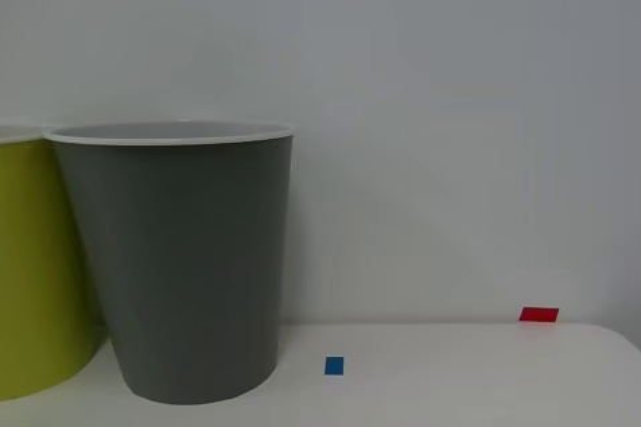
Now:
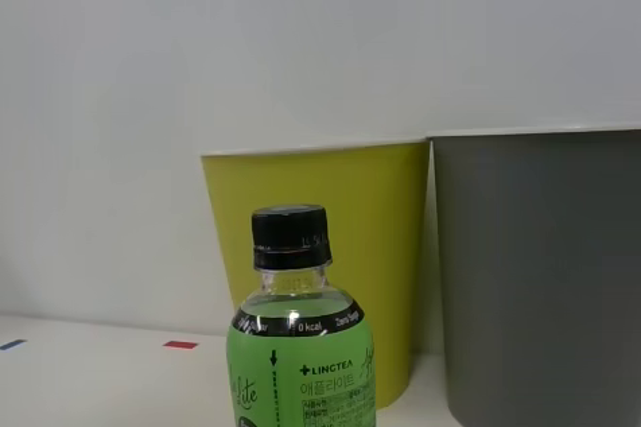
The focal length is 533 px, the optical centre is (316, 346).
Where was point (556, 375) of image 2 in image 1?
[183, 341]
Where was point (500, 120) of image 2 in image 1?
[145, 111]
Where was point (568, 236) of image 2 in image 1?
[160, 229]
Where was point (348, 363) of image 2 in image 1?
out of view
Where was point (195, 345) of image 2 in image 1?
out of view
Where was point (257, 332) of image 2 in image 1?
out of view
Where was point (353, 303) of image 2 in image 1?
out of view
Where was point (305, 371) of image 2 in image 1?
out of view
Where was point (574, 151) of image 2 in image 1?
[144, 161]
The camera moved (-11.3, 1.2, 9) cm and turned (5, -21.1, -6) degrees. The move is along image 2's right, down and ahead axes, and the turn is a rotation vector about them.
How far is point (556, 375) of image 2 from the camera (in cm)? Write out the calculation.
Match in image 1: (183, 341)
Lens distortion: small
With the camera's turn undone = (183, 341) rotated by (-5, 21.1, 6) degrees = (381, 384)
Disparity in x = 381 - 556 = -175 px
Pixels from centre = 381 - 316 = 65 px
Depth = (focal length × move right - pixels from centre × move ahead) / disparity = (533 × (-11.3) - 65 × 9) / (-175) = (-6022.9 - 585) / (-175) = -6607.9 / (-175) = 37.8 cm
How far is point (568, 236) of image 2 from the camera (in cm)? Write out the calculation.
Match in image 1: (160, 229)
Lens distortion: small
With the camera's turn undone = (160, 229) rotated by (-5, 21.1, 6) degrees = (371, 276)
Disparity in x = 371 - 568 = -197 px
Pixels from centre = 371 - 316 = 55 px
Depth = (focal length × move right - pixels from centre × move ahead) / disparity = (533 × (-11.3) - 55 × 9) / (-197) = (-6022.9 - 495) / (-197) = -6517.9 / (-197) = 33.1 cm
